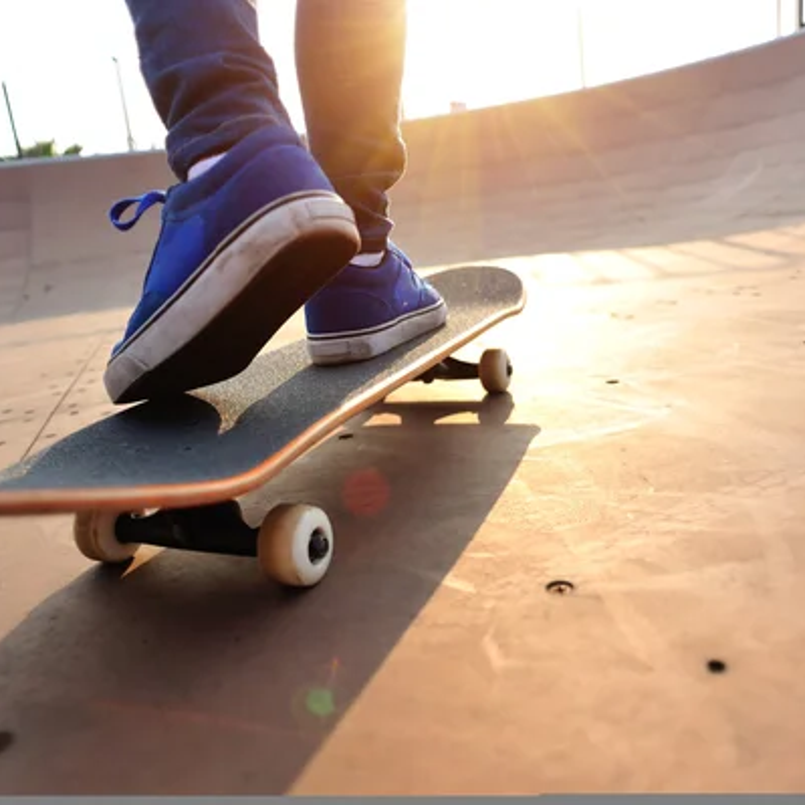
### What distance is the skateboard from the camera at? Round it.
0.59 m.

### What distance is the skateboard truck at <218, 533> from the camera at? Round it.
0.60 m.

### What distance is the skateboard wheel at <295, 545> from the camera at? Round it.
0.56 m.

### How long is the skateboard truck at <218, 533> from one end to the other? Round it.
0.19 m.

